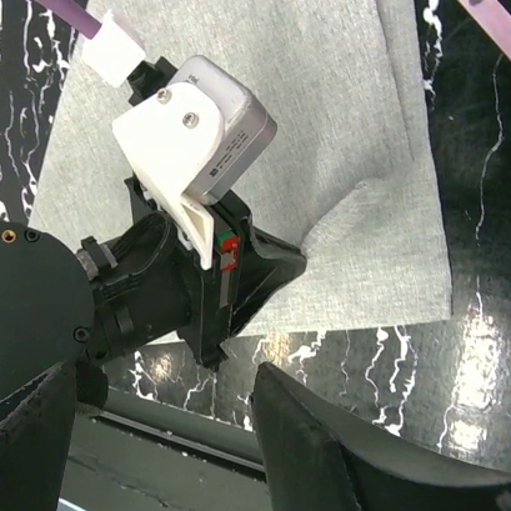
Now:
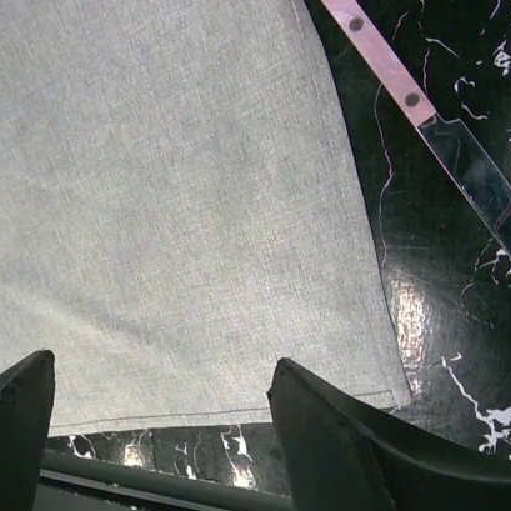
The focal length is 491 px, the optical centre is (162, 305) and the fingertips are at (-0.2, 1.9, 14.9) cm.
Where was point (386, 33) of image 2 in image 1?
[510, 4]
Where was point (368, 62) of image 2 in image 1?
[488, 32]
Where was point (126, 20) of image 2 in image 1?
out of view
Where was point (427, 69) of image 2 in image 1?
out of view
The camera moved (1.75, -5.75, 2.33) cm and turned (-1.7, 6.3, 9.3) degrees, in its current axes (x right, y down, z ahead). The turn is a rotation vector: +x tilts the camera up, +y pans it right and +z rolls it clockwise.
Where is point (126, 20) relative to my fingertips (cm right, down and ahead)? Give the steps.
Same point in image 1: out of view, so can't triangulate
Depth ≈ 29.2 cm
Right of the camera ≈ -2.1 cm
Down from the camera ≈ -17.1 cm
Offset = (right, down, depth) - fingertips = (-2.1, -17.1, 29.2) - (-0.2, 1.9, 14.9) = (-1.9, -19.0, 14.3) cm
Between the fingers? no
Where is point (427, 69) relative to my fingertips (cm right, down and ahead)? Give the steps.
Same point in image 1: out of view, so can't triangulate
Depth ≈ 23.8 cm
Right of the camera ≈ 13.1 cm
Down from the camera ≈ -11.6 cm
Offset = (right, down, depth) - fingertips = (13.1, -11.6, 23.8) - (-0.2, 1.9, 14.9) = (13.3, -13.5, 8.9) cm
Between the fingers? no
